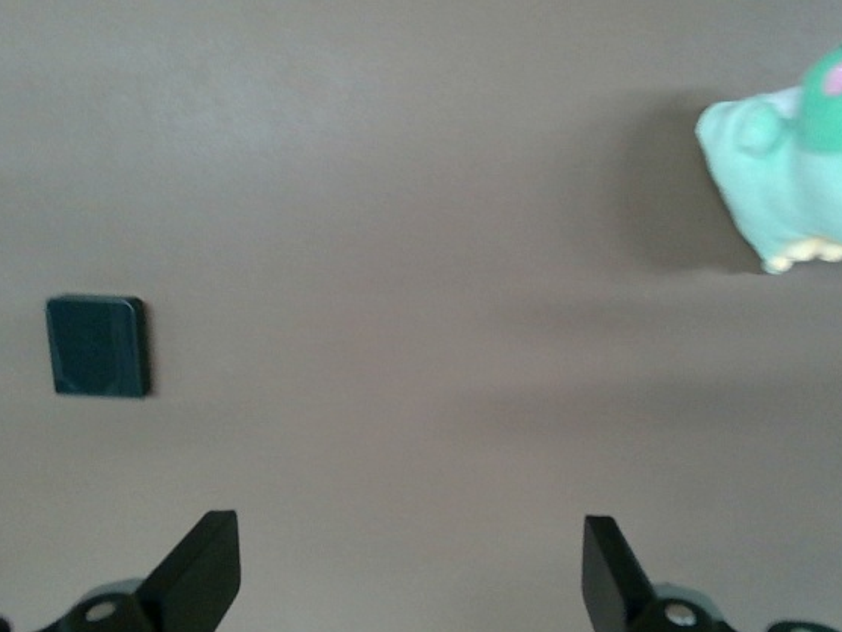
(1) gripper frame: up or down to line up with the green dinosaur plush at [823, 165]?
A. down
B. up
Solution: B
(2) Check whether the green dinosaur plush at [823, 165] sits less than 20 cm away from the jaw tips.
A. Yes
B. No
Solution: B
